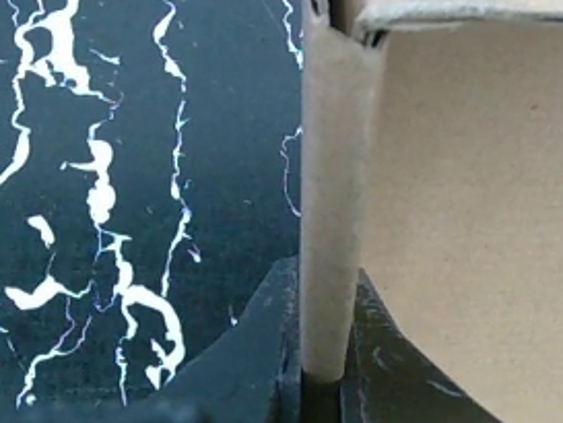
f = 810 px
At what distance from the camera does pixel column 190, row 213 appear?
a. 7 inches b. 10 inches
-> b
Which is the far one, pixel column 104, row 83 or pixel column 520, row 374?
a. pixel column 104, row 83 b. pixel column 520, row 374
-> a
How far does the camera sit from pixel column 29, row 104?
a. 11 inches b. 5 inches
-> a
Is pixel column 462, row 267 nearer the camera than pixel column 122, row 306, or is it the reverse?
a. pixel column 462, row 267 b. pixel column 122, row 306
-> a
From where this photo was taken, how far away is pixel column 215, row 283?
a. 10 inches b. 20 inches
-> a
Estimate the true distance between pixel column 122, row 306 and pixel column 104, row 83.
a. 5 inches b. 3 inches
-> b
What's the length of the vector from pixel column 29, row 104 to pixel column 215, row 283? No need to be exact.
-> 3 inches
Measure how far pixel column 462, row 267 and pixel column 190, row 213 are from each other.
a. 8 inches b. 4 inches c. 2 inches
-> b
